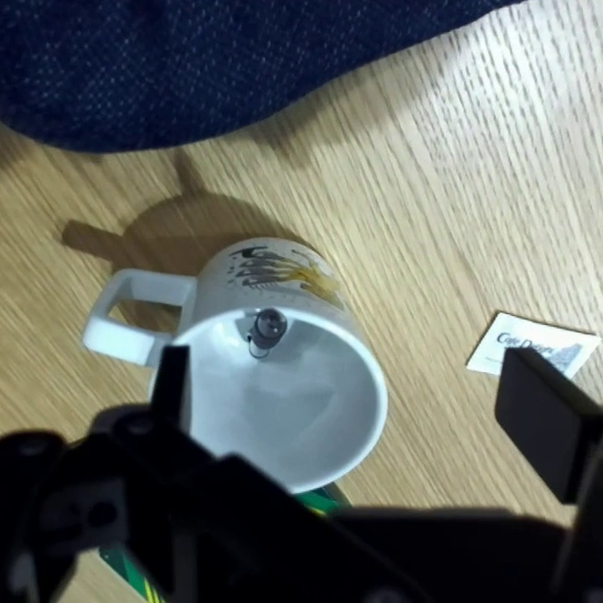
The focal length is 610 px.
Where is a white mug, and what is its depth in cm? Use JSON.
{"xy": [287, 410], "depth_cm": 29.5}
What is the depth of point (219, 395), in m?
0.297
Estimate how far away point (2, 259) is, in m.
0.320
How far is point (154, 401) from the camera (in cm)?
12.8
